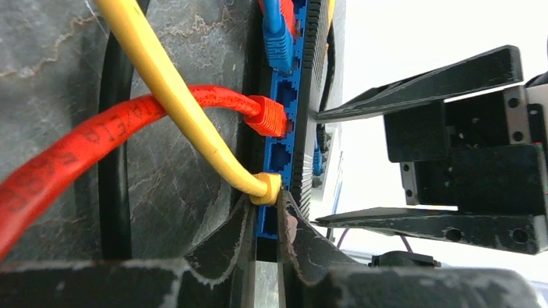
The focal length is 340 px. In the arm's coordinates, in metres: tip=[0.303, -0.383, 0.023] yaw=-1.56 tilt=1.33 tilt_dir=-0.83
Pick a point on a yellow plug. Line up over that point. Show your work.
Yellow plug: pixel (272, 189)
Where the gripper would land: (227, 194)
Error right in the picture ≈ -0.016 m (measured parallel to the ground, though from here the point appears right of the landing spot)
Error up in the picture ≈ 0.009 m
Picture right, in the arm's axes = (cos(yaw), sin(yaw)) = (cos(-1.56), sin(-1.56)) = (0.011, -1.000)
Picture up, in the arm's axes = (-sin(yaw), cos(yaw)) = (1.000, 0.011)
Move = error right × picture right + error up × picture up = -0.016 × (0.011, -1.000) + 0.009 × (1.000, 0.011) = (0.009, 0.016) m
Target = tip + move = (0.303, -0.383) + (0.009, 0.016) = (0.312, -0.367) m
Distance to move = √(0.009² + 0.016²) = 0.018 m
Lined up before the move (within 0.02 m)? 0.018 < 0.02, so yes
